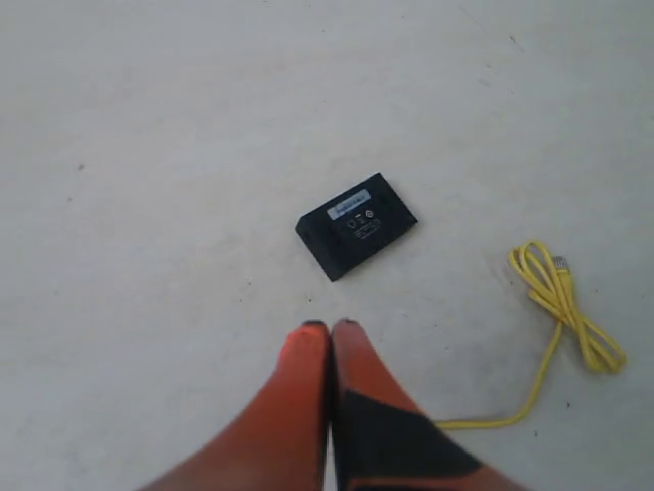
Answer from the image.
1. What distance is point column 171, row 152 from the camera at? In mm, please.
About 406 mm from the camera.
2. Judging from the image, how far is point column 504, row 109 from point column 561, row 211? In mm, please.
Close to 119 mm.
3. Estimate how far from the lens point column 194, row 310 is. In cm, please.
Its depth is about 35.9 cm.
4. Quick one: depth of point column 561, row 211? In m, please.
Its depth is about 0.480 m.
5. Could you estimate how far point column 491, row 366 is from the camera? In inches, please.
15.5 in from the camera.
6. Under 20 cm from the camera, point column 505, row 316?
no
